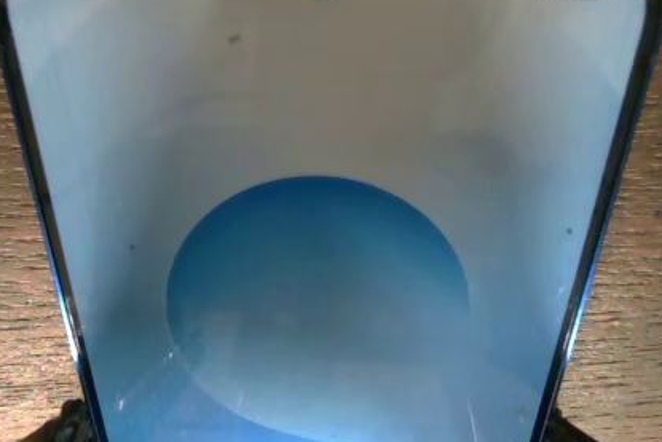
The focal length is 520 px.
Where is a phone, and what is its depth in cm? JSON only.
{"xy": [324, 133], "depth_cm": 6.0}
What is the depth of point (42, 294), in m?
0.084
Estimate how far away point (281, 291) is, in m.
0.071
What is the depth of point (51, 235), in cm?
6.8
